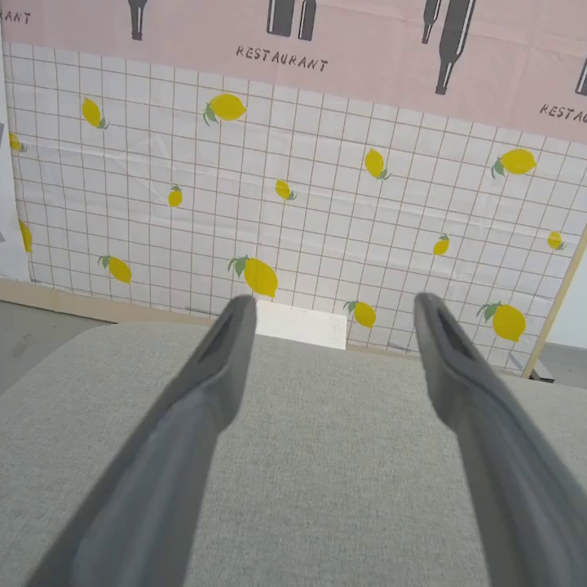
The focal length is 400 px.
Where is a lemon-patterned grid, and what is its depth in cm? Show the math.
Pixel: (347, 237)
Opposite edges: (14, 160), (569, 260)
Apparent size = √((569 − 14)² + (260 − 160)²) = 564 px
True size ≈ 126.3 cm
Distance = focal length × true size ÷ apparent size = 400 × 126.3 ÷ 564 = 89.6 cm
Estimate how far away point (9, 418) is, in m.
0.301
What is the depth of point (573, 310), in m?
1.103
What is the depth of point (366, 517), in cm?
25.5
